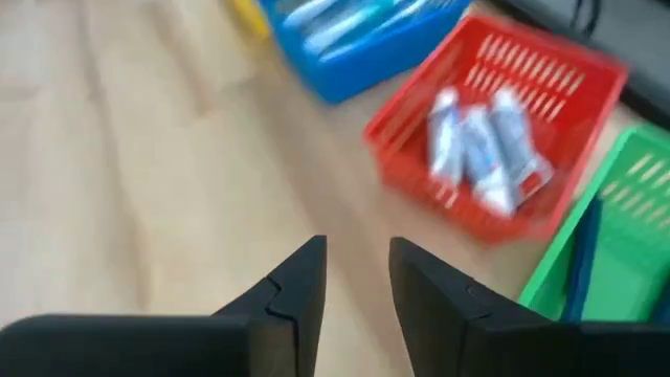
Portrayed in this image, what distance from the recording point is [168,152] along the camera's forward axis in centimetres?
26.8

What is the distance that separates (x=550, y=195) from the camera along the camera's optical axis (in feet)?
0.622

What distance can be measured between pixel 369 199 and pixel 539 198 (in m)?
0.106

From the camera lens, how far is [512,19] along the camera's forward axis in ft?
1.093

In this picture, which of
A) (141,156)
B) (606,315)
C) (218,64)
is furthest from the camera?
(218,64)

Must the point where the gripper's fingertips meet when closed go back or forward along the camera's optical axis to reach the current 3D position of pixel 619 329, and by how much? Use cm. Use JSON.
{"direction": "back", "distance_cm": 7.4}

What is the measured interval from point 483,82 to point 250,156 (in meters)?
0.197

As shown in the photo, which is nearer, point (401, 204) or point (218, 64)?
point (401, 204)

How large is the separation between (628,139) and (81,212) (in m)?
0.362

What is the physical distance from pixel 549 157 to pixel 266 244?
20.7 cm

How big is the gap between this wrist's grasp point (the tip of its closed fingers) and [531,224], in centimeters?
11.2

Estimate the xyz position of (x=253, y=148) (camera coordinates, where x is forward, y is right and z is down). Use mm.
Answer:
(268, -62, -34)

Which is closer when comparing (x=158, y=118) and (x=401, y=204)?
(x=401, y=204)

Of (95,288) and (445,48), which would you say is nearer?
(95,288)

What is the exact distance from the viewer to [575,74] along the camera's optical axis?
0.237 metres

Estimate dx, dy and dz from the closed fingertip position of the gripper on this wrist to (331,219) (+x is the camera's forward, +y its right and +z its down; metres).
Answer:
(0.126, -0.011, 0.001)

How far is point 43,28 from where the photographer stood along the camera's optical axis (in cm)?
35.5

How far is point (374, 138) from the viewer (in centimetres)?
20.8

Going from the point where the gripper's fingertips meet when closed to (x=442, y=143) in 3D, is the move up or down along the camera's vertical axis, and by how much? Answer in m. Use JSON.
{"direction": "up", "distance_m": 0.050}

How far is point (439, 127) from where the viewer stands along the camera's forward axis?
0.780ft

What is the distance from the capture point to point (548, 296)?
199mm

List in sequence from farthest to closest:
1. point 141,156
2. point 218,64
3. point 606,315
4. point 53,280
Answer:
point 218,64
point 141,156
point 53,280
point 606,315

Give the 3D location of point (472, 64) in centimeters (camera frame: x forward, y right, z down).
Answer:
(27.3, 11.3, -10.2)

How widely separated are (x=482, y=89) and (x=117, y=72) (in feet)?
1.079

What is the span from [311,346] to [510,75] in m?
0.267

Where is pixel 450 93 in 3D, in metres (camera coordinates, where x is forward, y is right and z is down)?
(0.257, 0.089, -0.074)

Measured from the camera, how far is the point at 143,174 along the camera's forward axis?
0.259 metres
